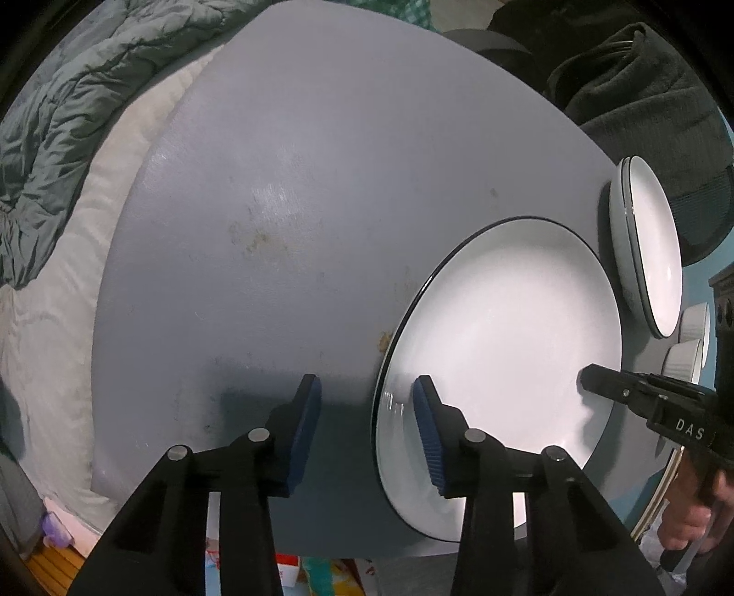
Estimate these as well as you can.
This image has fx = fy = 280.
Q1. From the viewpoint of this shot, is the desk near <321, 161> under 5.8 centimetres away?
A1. no

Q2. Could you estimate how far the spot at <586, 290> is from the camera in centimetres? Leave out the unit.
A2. 13.3

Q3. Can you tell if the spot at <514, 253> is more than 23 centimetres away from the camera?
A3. no

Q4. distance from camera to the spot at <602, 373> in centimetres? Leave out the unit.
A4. 13.2

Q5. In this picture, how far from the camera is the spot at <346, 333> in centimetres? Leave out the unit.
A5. 11.9

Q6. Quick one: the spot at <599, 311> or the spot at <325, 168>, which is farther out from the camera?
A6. spot at <599, 311>

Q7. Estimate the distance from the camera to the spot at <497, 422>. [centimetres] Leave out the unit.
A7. 13.4

